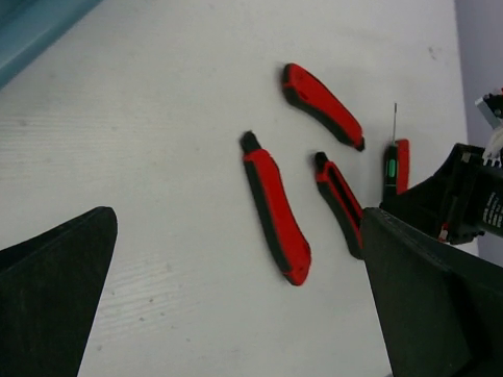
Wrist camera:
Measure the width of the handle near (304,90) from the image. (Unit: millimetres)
34 mm

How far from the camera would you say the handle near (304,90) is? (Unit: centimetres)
42.5 cm

